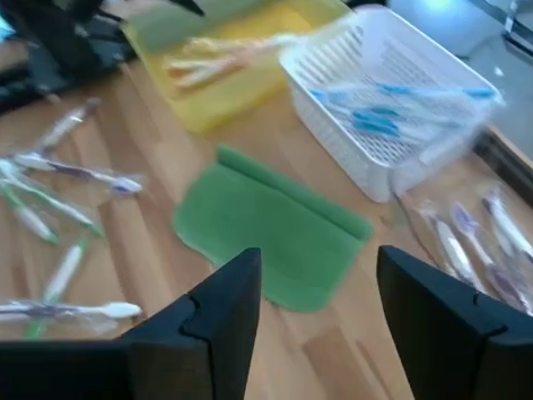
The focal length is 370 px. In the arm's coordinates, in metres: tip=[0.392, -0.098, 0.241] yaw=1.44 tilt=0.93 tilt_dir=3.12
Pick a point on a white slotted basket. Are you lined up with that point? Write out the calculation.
White slotted basket: pixel (369, 49)
Where the gripper would land if lowered straight down: (343, 368)
Offset right in the image ≈ 0.060 m
Offset up in the image ≈ 0.354 m
Image right, in the arm's axes = (cos(yaw), sin(yaw)) = (cos(1.44), sin(1.44)) = (0.130, 0.991)
Image up, in the arm's axes = (-sin(yaw), cos(yaw)) = (-0.991, 0.130)
Move = offset right × image right + offset up × image up = 0.060 × (0.130, 0.991) + 0.354 × (-0.991, 0.130) = (-0.343, 0.105) m
New position = tip + move = (0.392, -0.098) + (-0.343, 0.105) = (0.049, 0.007) m
Distance to move = √((-0.343)² + 0.105²) = 0.359 m
Lined up (within 0.02 m)? 0.359 ≥ 0.02, so no
